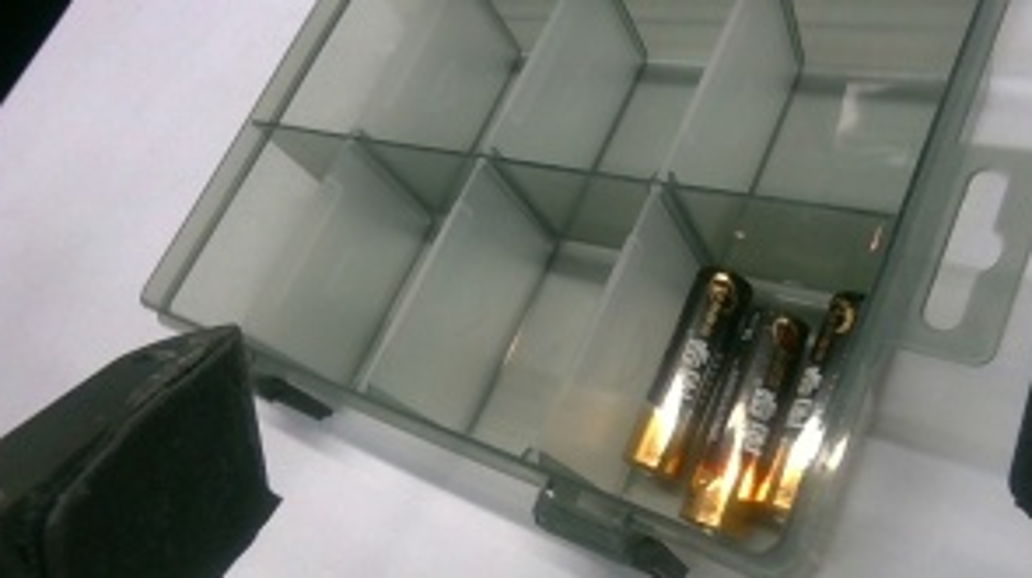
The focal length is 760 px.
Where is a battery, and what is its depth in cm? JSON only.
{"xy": [680, 394], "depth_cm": 17.0}
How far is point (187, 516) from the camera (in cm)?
7.5
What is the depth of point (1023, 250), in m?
0.128
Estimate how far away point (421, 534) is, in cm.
19.8
